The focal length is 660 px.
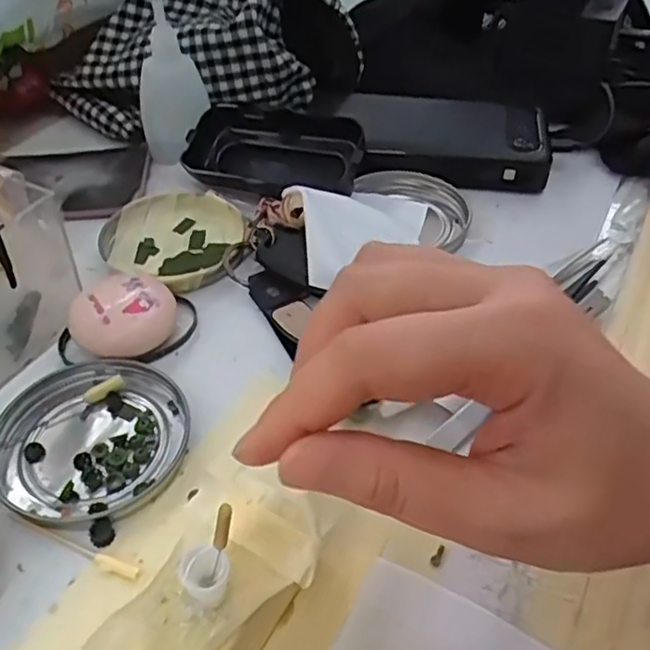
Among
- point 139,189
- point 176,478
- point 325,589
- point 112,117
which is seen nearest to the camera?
point 325,589

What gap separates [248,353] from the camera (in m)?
0.314

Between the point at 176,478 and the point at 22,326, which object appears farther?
the point at 22,326

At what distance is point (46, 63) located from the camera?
481mm

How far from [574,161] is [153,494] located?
33.5 cm

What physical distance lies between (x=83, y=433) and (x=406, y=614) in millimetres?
203

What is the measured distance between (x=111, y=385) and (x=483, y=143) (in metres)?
0.258

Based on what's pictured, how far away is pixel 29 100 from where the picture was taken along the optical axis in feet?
1.565

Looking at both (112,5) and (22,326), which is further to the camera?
(112,5)

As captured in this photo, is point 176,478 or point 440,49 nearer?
point 176,478

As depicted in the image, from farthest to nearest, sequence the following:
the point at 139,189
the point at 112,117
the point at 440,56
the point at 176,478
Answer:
the point at 440,56 > the point at 112,117 > the point at 139,189 > the point at 176,478

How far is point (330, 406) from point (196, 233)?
24.2cm

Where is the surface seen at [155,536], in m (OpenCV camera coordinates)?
(-0.064, 0.080, 0.249)

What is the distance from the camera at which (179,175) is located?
0.412m

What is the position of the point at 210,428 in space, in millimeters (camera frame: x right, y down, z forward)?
(-49, 45, 284)

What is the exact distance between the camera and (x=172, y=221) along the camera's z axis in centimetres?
38.6

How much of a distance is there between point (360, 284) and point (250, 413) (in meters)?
0.128

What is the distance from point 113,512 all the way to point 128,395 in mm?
58

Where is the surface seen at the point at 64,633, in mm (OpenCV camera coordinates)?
(-89, 105, 224)

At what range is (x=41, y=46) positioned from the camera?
0.457m

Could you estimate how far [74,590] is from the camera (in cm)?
23.4

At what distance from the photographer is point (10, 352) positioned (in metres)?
0.305

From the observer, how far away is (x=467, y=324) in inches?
6.19
